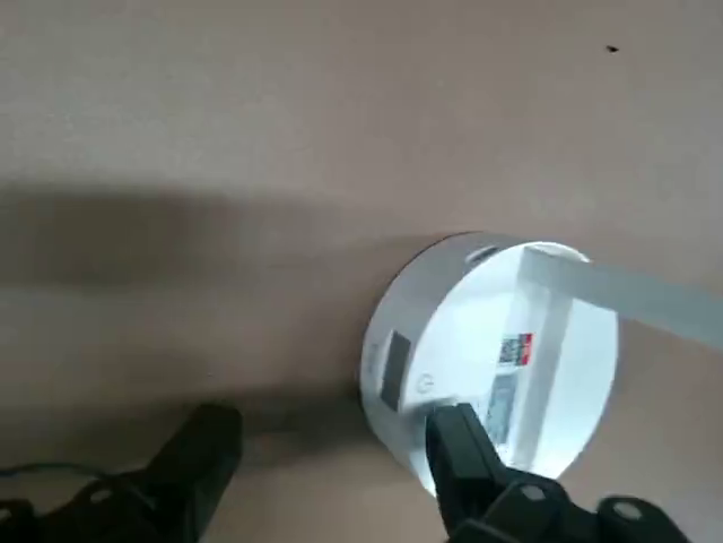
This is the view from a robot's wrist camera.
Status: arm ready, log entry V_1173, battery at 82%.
Please tell me the depth of the point at x=424, y=384 as seen from the camera. (in millimetres) No need to be exact. Digits only.
158
Do you think the spot at pixel x=697, y=45 or the spot at pixel x=519, y=209 is closer to the camera?
spot at pixel x=519, y=209
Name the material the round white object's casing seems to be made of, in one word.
Plastic
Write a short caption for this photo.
A round white device with a strap-like strip lies on a plain brownish surface near two black gripper fingers.
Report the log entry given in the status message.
Log entry V_1173
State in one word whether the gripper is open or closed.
Open
